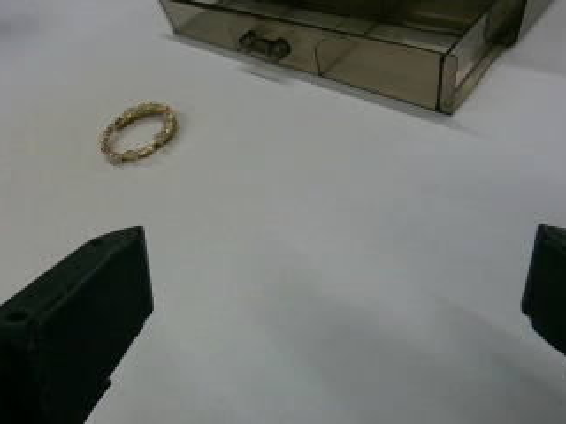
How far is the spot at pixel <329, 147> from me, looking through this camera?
180 millimetres
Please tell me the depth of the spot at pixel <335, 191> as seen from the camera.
161 millimetres
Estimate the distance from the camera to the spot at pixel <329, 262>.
140 millimetres
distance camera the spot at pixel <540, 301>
80 millimetres
